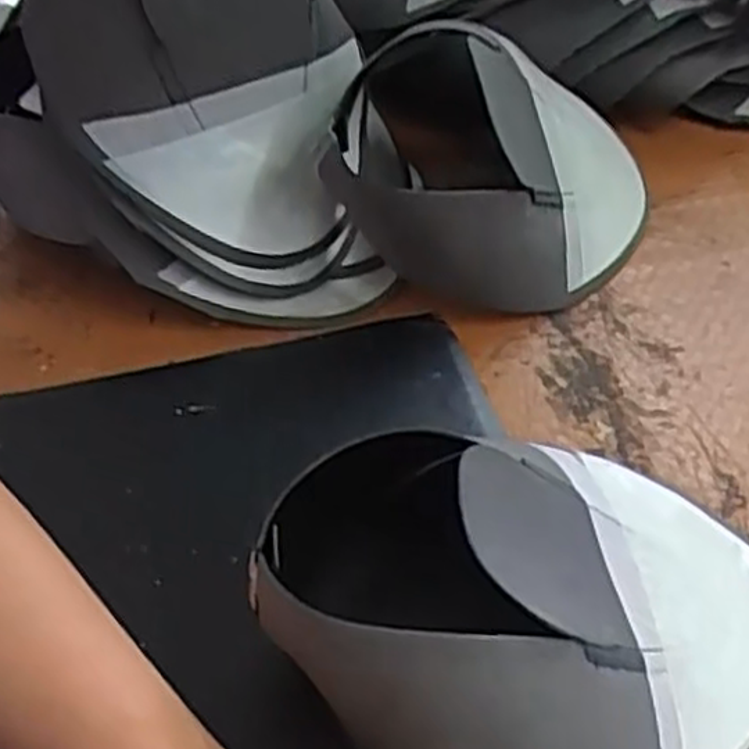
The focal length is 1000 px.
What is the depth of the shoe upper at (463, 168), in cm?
60.6
